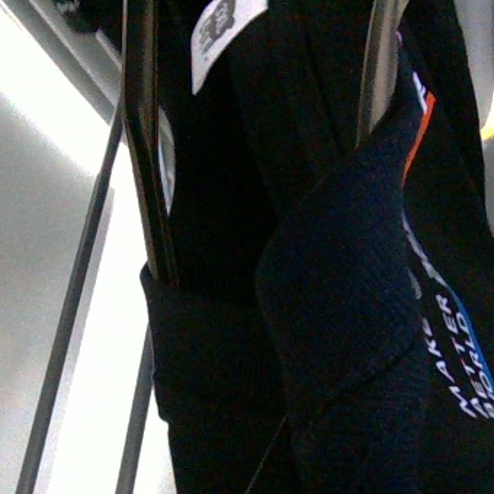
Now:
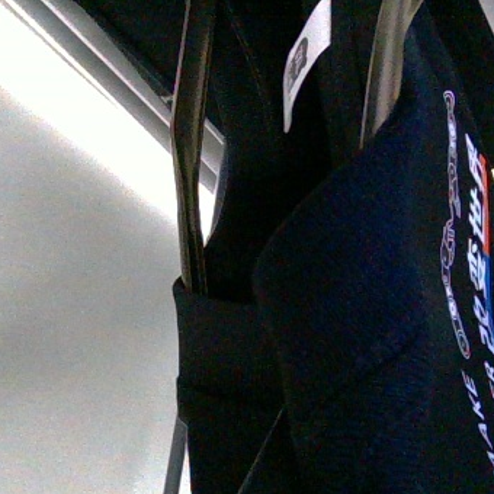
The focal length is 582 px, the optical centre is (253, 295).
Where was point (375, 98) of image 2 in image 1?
on the gripper
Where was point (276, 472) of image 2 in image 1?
on the gripper
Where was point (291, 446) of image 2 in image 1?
on the gripper
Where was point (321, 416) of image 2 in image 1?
on the gripper
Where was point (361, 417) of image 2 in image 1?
on the gripper
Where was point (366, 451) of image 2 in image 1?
on the gripper
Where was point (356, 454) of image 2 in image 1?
on the gripper
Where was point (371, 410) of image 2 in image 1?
on the gripper
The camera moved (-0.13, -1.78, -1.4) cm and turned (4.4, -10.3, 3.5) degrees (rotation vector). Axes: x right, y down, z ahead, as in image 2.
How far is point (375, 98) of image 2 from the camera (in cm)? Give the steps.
Same point in image 1: it moves with the camera, so can't triangulate
Depth ≈ 8.3 cm
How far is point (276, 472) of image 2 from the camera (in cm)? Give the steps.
Same point in image 1: it moves with the camera, so can't triangulate
Depth ≈ 6.9 cm
